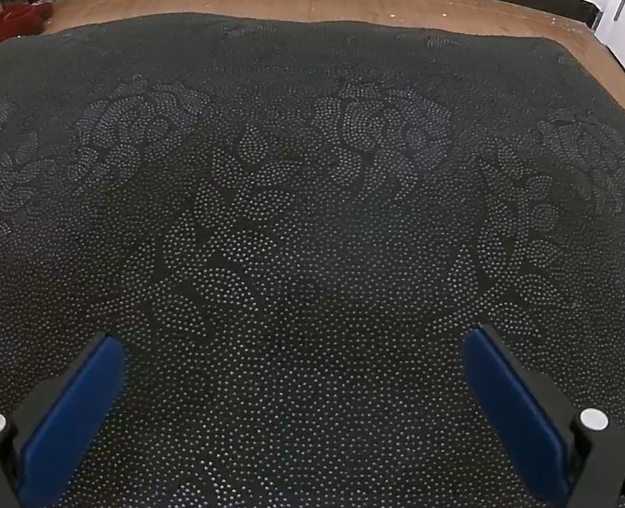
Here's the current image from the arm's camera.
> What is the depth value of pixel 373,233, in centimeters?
Pixel 373,233 sits about 21.1cm away.
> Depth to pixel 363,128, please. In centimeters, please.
24.8cm from the camera.
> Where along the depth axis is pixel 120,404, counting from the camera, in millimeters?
The depth is 162mm.
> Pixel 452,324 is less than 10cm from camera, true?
no
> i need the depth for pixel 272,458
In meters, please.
0.156m or so.
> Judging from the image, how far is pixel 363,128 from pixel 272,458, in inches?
7.6in or so.
